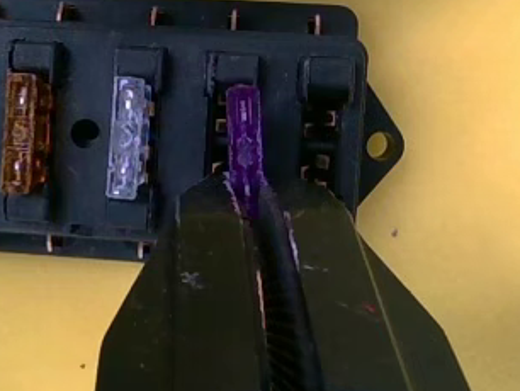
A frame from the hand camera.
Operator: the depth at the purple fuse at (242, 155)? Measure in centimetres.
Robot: 10.6 centimetres, roughly.
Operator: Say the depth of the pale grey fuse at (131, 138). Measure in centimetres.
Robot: Around 11.2 centimetres.
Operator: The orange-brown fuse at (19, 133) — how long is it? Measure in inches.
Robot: 0.8 inches or so.
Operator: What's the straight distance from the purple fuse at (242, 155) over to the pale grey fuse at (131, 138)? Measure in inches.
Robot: The distance is about 0.8 inches.
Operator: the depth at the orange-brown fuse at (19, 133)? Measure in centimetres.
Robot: The depth is 11.4 centimetres.
